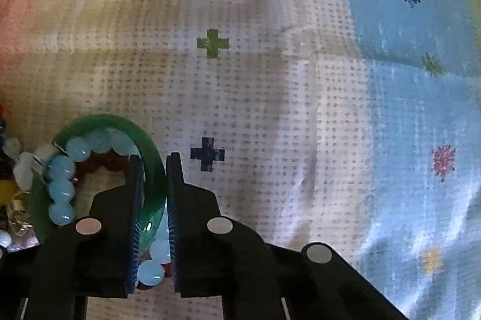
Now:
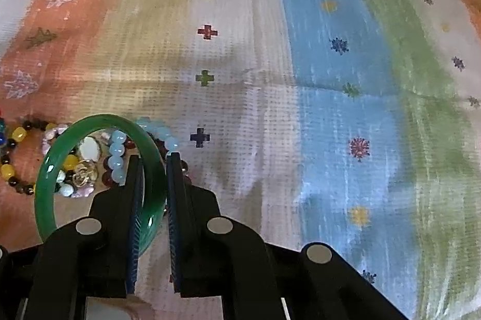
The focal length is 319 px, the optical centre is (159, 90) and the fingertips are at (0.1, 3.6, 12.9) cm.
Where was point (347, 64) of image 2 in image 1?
[422, 23]
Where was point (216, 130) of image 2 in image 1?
[237, 142]
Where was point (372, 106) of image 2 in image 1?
[456, 91]
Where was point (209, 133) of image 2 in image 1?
[224, 147]
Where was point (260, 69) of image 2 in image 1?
[304, 27]
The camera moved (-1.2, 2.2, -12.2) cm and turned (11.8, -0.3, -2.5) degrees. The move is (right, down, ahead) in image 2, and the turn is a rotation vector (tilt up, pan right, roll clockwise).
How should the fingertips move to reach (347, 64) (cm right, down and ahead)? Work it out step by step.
In image 1: (422, 23)
Lens distortion: too large to triangulate
Depth: about 28.2 cm
Right of the camera: about 19.1 cm
Down from the camera: about -2.6 cm
From the fingertips = (right, down, depth) - fingertips = (19.1, -2.6, 28.2) - (0.1, 3.6, 12.9) = (19.0, -6.2, 15.3) cm
If I closed now, would that point be between the fingertips? no
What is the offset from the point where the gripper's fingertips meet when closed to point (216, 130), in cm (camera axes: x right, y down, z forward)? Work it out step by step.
In image 1: (237, 142)
Lens distortion: small
With the camera's turn undone = (237, 142) rotated by (-11.8, 0.3, 2.5) degrees = (239, 217)
Parallax in y = 217 - 130 = 87 px
Pixels from centre = 217 - 90 = 127 px
Depth = (focal length * move down - pixels from centre * move ahead) / parallax = (319 * 2.2 - 127 * (-12.2)) / 87 = (701.8 - (-1549.4)) / 87 = 2251.2 / 87 = 25.9 cm
Right of the camera = (x - centre x) * depth / focal length = (216 - 159) * 25.9 / 319 = 4.6 cm
Down from the camera = (y - centre y) * depth / focal length = (130 - 90) * 25.9 / 319 = 3.2 cm
From the fingertips = (right, down, depth) - fingertips = (4.6, 3.2, 25.9) - (0.1, 3.6, 12.9) = (4.5, -0.4, 13.0) cm
If I closed now, would that point be between the fingertips? no
